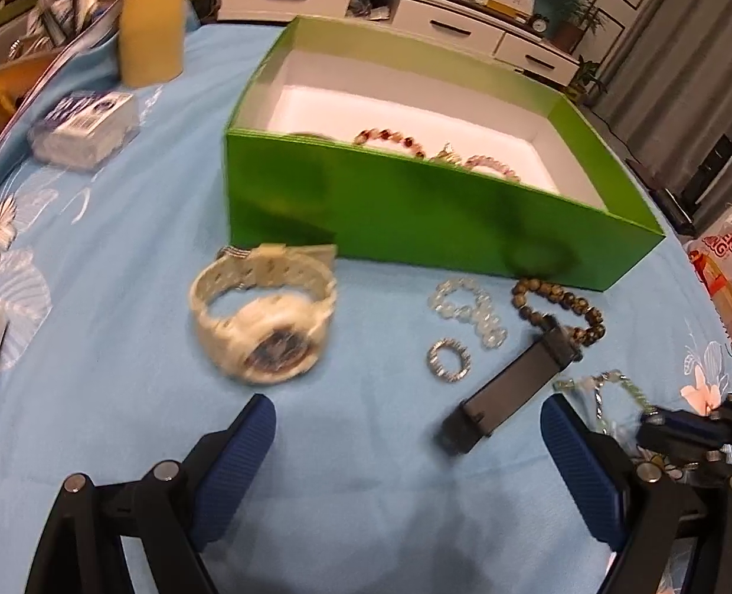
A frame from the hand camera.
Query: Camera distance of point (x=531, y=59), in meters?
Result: 1.617m.
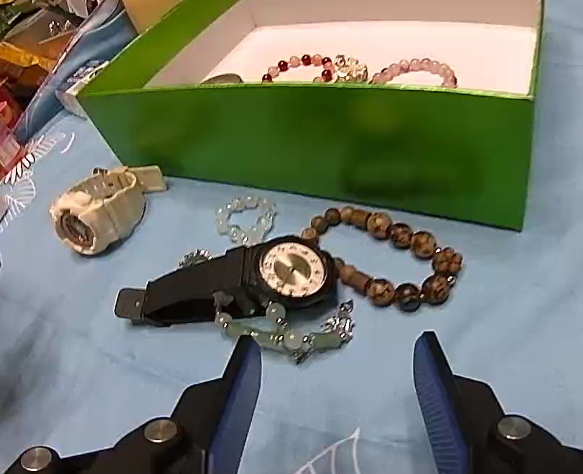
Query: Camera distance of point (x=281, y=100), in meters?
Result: 0.187m.
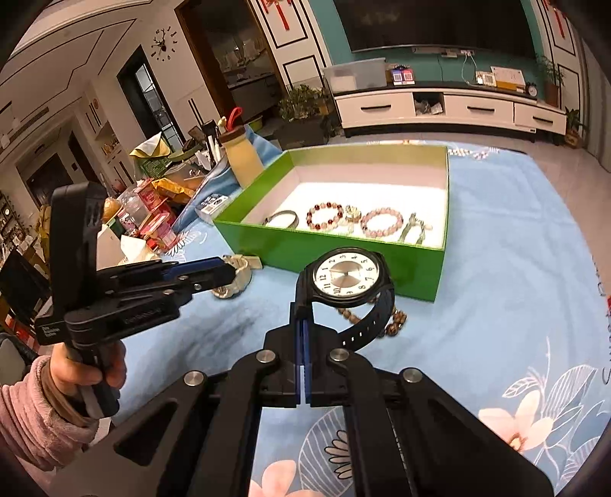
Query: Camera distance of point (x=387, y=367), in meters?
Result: 0.174m.
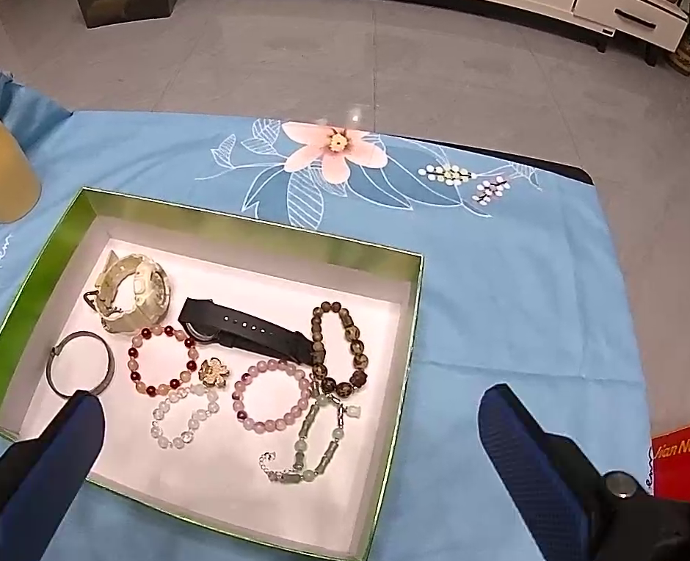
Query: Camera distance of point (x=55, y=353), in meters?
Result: 0.315m.
